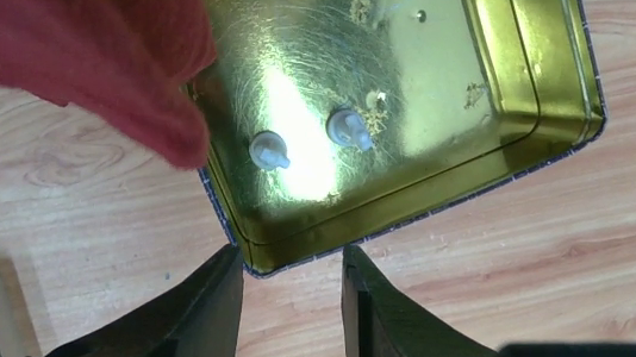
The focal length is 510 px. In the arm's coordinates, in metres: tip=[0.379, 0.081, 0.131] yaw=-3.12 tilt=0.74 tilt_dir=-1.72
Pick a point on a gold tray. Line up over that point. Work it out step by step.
Gold tray: pixel (396, 12)
Spot straight below the gripper: (267, 199)
Offset right in the picture ≈ 0.063 m
Offset up in the picture ≈ 0.092 m
Picture right, in the arm's axes = (cos(yaw), sin(yaw)) = (cos(-3.12), sin(-3.12)) = (-1.000, -0.022)
Picture up, in the arm's axes = (-sin(yaw), cos(yaw)) = (0.022, -1.000)
Move = offset right · picture right + offset up · picture up = 0.063 · (-1.000, -0.022) + 0.092 · (0.022, -1.000) = (-0.061, -0.093) m
Goal = tip + move = (0.379, 0.081) + (-0.061, -0.093) = (0.318, -0.012) m
Length of the move = √((-0.061)² + (-0.093)²) = 0.111 m
Lined up before the move (within 0.02 m)? 0.111 ≥ 0.02, so no
